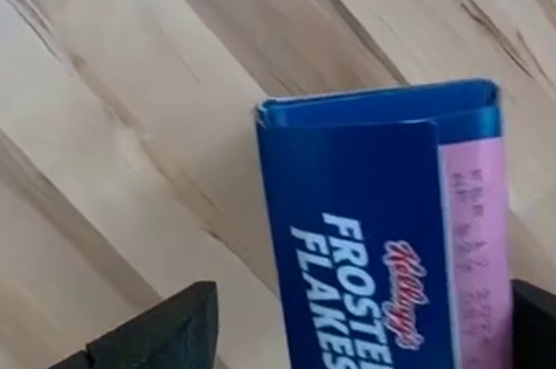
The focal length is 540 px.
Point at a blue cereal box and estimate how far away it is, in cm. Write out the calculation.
Location: (378, 308)
Edge pixels: (279, 287), (504, 271)
Size in the image = sqrt((504 - 279)**2 + (287 - 271)**2) = 226 px
Actual size ~ 3.9 cm
Distance = focal length * actual size / size in the image = 540 * 3.9 / 226 = 9.3 cm
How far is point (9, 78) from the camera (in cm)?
20.7
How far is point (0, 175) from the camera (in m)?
0.215
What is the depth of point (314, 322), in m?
0.094
